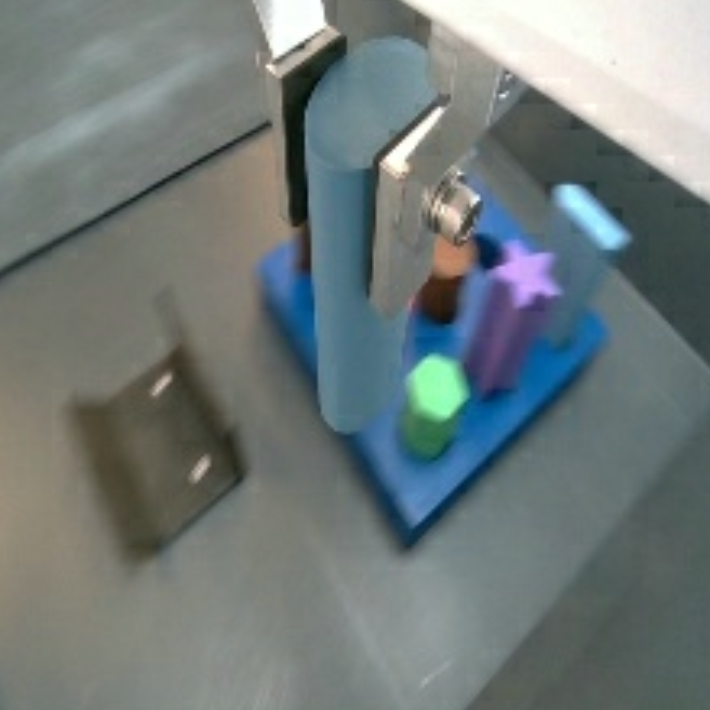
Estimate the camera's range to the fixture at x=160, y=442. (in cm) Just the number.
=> 43.6
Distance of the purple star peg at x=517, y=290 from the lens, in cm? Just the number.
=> 34.3
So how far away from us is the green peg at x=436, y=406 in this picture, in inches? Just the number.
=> 14.2
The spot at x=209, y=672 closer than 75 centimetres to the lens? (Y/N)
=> Y
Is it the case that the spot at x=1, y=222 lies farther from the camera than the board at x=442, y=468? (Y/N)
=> Y
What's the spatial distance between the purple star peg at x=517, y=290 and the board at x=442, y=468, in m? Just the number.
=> 0.120
